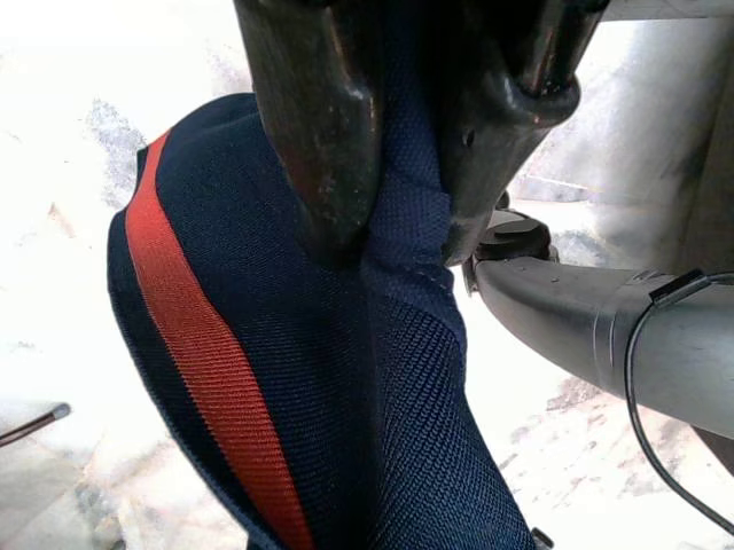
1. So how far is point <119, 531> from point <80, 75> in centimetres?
98.4 centimeters.
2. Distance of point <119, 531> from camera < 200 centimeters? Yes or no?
Yes.
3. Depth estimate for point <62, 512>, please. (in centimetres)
102.8 centimeters.
